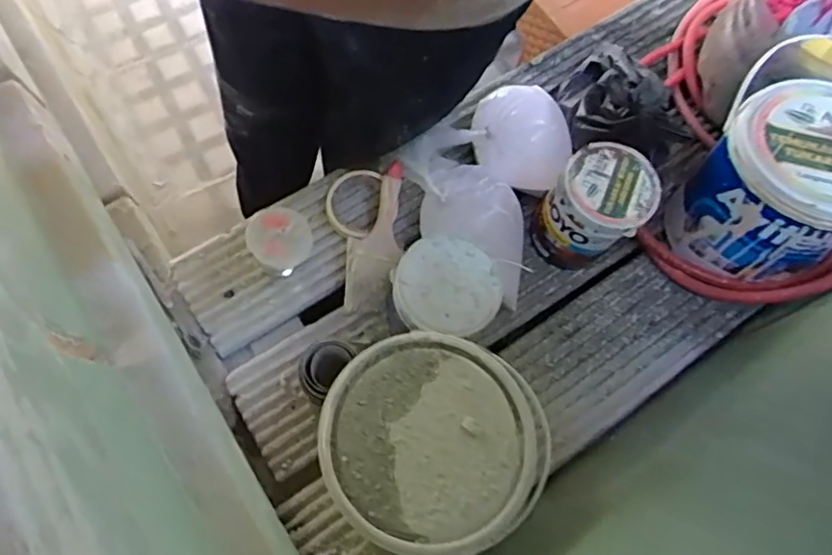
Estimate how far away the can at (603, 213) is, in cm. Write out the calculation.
Edge pixels: (635, 149), (557, 267)
True span: about 17.3 cm
Apparent span = sqrt((635 - 557)^2 + (267 - 149)^2) = 141 px
Focal length: about 580 px
Distance = focal length * true span / apparent span = 580 * 17.3 / 141 = 71.2 cm
